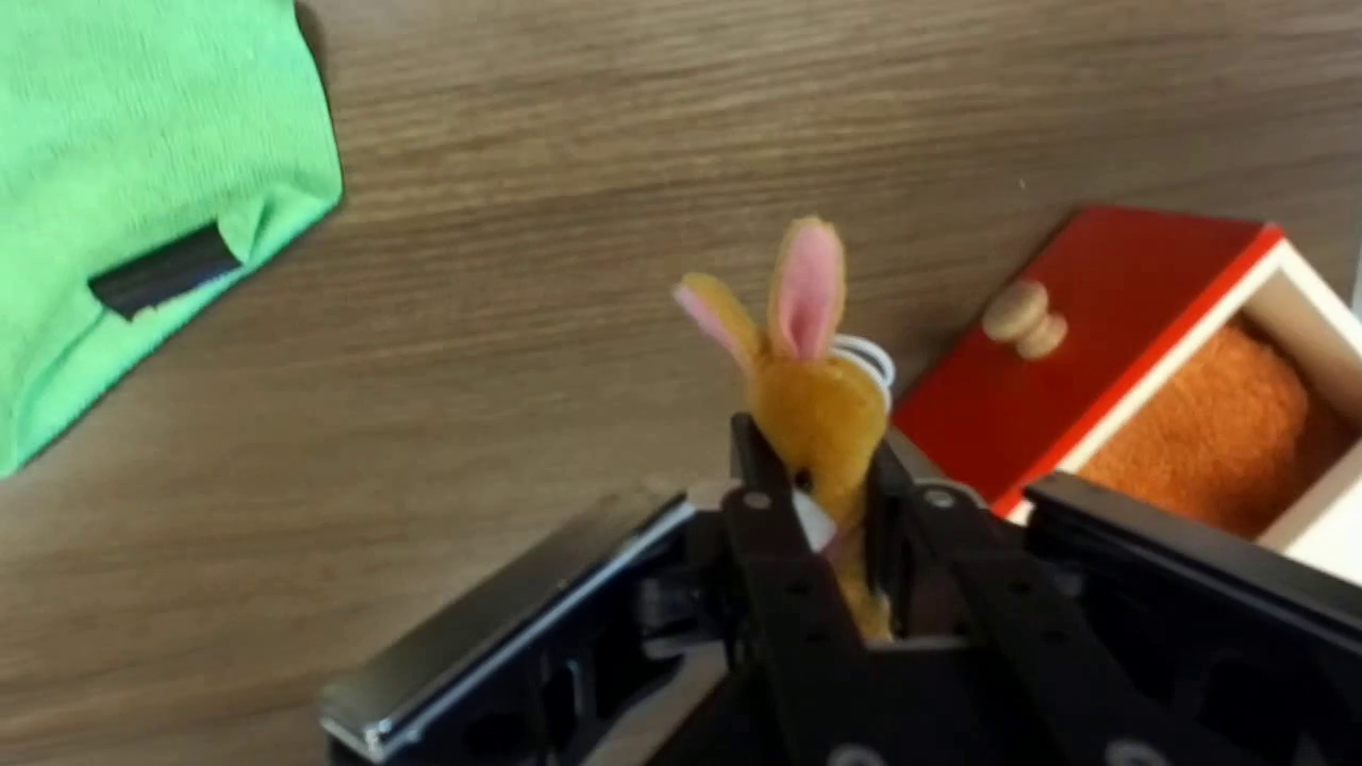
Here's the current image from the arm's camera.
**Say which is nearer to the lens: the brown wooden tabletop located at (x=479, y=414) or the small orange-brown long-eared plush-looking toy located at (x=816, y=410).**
small orange-brown long-eared plush-looking toy

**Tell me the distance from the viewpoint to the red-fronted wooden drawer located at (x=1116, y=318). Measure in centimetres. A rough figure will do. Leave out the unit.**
25

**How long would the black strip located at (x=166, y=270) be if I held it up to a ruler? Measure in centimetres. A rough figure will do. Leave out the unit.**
5

